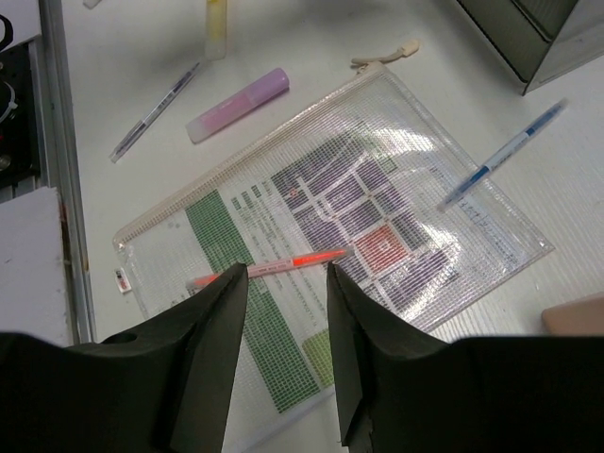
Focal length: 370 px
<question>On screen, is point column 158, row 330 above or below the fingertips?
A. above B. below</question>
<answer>B</answer>
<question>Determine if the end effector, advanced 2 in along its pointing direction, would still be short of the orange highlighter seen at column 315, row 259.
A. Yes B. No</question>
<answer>A</answer>
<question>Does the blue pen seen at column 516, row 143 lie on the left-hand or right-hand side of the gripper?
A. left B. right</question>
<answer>B</answer>
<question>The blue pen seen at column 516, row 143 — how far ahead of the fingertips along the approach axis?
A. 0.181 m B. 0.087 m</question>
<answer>A</answer>
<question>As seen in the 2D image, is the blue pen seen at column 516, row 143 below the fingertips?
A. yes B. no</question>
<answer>B</answer>
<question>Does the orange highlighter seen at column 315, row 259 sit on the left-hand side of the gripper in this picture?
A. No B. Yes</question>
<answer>A</answer>
